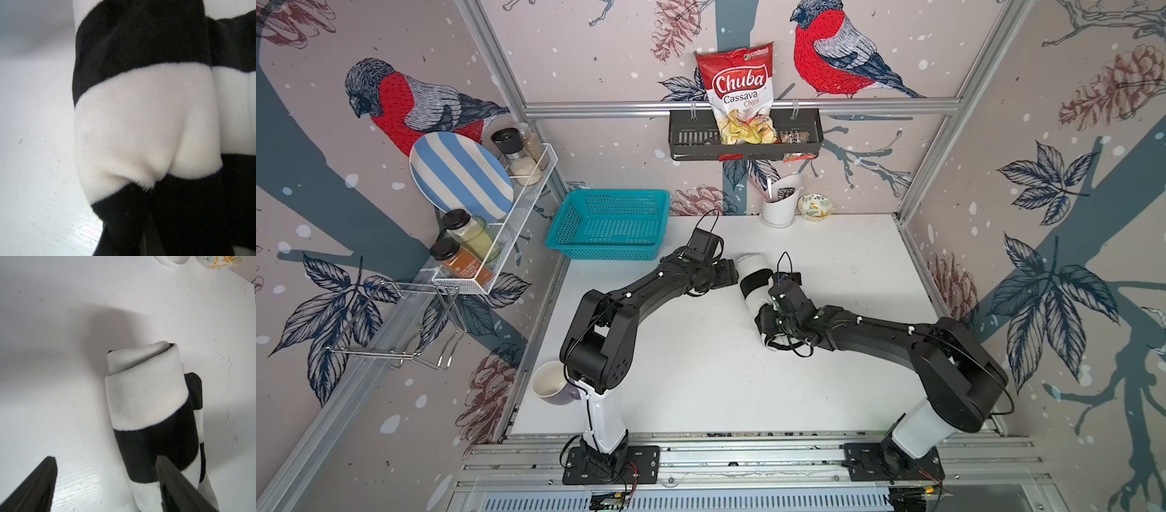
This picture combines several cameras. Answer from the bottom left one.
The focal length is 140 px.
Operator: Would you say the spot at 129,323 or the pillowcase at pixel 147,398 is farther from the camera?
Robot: spot at 129,323
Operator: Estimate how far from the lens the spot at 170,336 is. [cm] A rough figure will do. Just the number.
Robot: 29
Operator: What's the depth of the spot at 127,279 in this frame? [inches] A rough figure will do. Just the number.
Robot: 9
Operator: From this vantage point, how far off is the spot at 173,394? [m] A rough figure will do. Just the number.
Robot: 0.15
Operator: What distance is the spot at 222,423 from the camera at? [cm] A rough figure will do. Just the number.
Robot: 38
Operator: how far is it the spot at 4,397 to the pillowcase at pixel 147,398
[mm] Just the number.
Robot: 147
